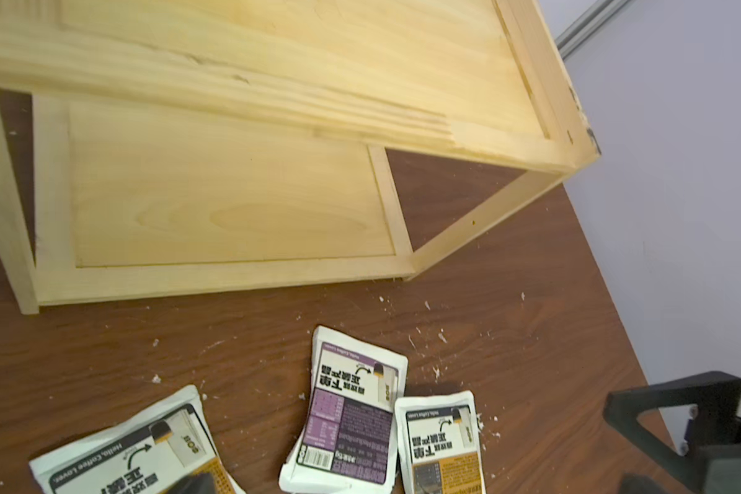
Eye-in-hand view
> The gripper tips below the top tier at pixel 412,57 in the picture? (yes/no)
Yes
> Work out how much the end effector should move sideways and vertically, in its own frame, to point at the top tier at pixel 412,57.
Right by 0.1in and up by 2.7in
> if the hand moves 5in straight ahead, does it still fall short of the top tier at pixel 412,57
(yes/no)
Yes
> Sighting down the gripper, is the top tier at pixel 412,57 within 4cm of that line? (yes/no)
No
